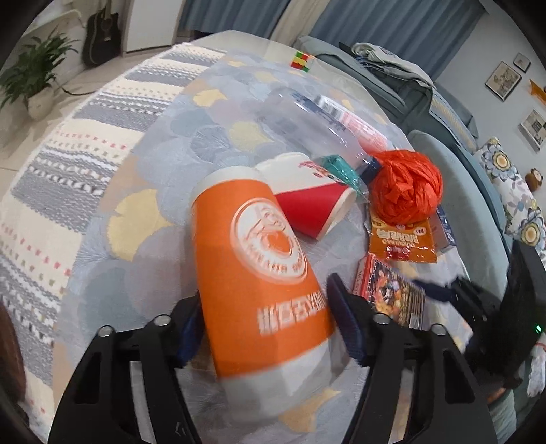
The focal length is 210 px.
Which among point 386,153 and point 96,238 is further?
point 386,153

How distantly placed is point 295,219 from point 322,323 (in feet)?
0.258

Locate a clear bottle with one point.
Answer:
(307, 126)

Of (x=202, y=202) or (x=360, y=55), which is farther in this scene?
(x=360, y=55)

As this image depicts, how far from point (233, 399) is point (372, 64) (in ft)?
5.450

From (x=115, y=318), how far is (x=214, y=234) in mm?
83

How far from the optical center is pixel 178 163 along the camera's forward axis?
0.162 meters

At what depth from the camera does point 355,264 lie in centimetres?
17.8

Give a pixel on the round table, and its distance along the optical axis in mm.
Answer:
(143, 273), 110 mm

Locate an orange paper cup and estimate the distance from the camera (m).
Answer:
[253, 260], 0.089 m

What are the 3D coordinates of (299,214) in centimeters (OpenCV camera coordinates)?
(1.9, -0.8, 14.7)

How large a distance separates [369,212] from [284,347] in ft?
0.629

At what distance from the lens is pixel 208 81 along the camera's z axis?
257 millimetres

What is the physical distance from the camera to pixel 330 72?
0.629m

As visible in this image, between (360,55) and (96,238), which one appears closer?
(96,238)

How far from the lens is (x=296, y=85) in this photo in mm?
345

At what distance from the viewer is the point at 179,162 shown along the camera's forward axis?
0.163 m

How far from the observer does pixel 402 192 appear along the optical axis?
0.181m

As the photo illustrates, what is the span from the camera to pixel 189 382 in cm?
8.9

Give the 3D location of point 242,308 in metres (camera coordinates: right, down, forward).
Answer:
(-0.012, 0.033, 0.079)
